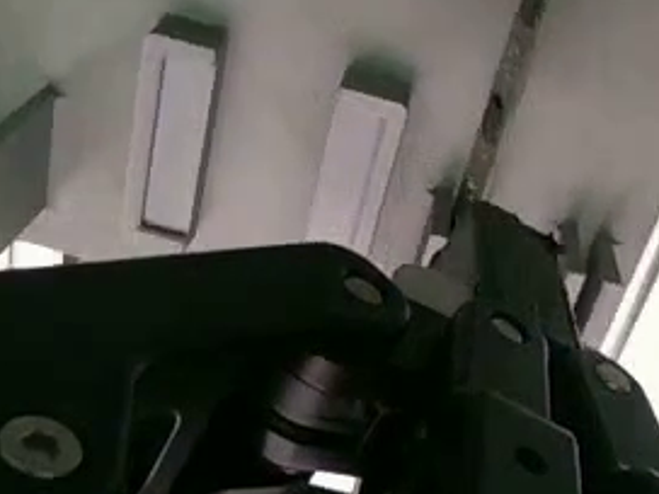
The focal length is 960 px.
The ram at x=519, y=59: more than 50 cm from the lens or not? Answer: no
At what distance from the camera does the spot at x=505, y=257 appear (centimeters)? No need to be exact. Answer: roughly 15 cm
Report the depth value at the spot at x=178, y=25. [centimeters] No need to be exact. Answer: roughly 24 cm
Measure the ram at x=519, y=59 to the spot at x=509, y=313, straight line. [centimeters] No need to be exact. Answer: roughly 12 cm
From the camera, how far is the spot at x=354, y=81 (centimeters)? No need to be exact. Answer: roughly 24 cm
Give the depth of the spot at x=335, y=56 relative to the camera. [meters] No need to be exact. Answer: roughly 0.24 m
